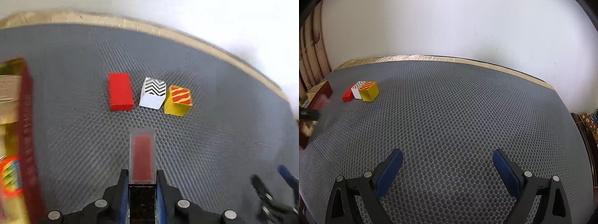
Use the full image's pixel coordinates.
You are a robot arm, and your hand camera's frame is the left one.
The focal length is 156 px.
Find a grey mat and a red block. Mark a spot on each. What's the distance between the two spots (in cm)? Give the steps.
Grey mat: pixel (74, 64), depth ≈ 22.0 cm
Red block: pixel (120, 91), depth ≈ 19.4 cm
Gap in the image plane ≈ 10.3 cm
Depth gap = 22.0 - 19.4 = 2.6 cm
Distance = √(gap in the image plane² + depth gap²) = √(10.3² + 2.6²) = 10.6 cm
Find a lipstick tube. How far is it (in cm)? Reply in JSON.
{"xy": [141, 154], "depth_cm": 11.3}
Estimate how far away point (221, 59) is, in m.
0.330
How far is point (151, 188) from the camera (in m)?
0.104
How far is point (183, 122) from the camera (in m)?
0.215
